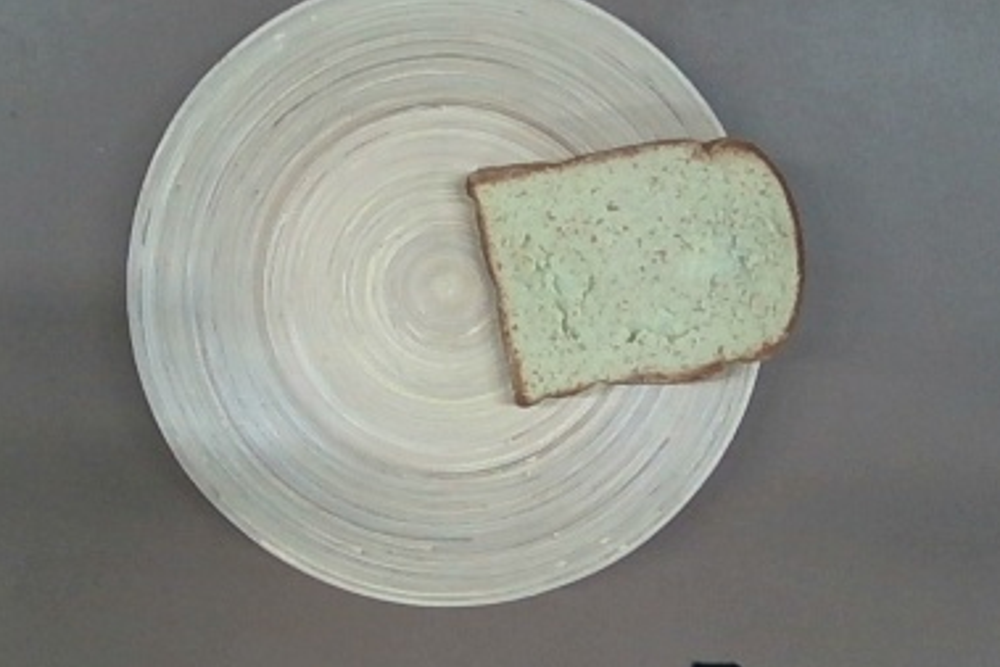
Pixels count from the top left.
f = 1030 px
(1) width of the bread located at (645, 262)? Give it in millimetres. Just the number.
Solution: 140
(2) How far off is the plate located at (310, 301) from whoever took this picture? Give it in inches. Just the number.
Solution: 20.0
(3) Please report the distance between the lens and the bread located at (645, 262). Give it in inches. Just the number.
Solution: 18.3
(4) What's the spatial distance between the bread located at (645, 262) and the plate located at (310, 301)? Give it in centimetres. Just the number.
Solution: 16.5
